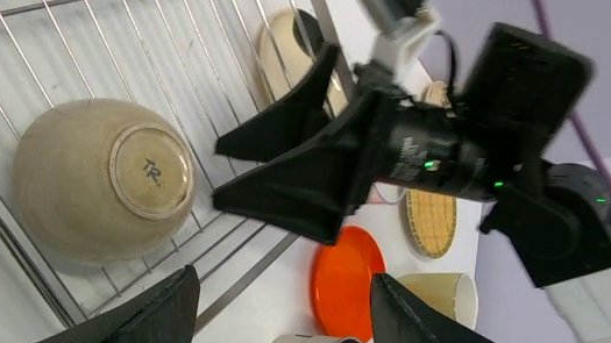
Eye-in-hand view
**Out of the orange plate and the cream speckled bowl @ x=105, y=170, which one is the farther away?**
the orange plate

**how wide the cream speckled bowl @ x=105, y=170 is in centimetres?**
About 10.6cm, judging by the image.

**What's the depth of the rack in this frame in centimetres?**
Maybe 32.1cm.

